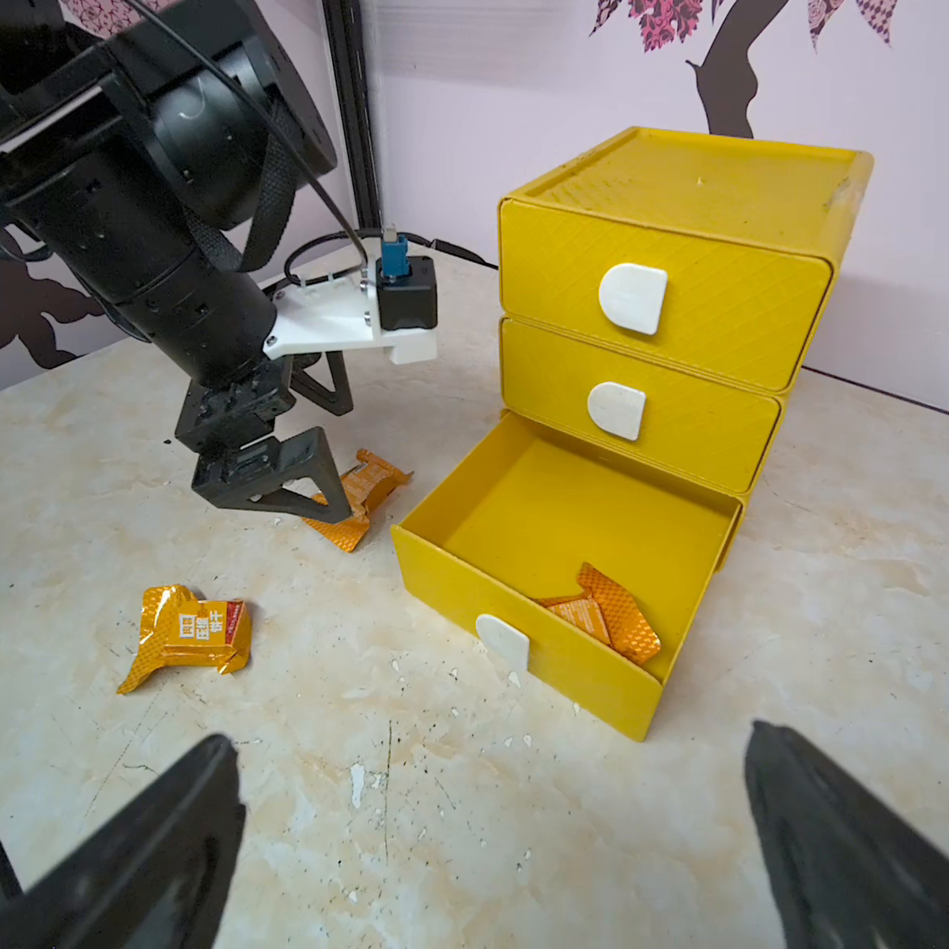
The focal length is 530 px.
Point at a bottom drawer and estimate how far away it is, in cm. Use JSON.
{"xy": [544, 502], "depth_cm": 45.2}
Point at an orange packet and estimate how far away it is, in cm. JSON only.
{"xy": [196, 630], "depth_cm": 34.6}
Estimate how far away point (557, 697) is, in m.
0.34
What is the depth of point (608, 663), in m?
0.29
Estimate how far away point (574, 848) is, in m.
0.28
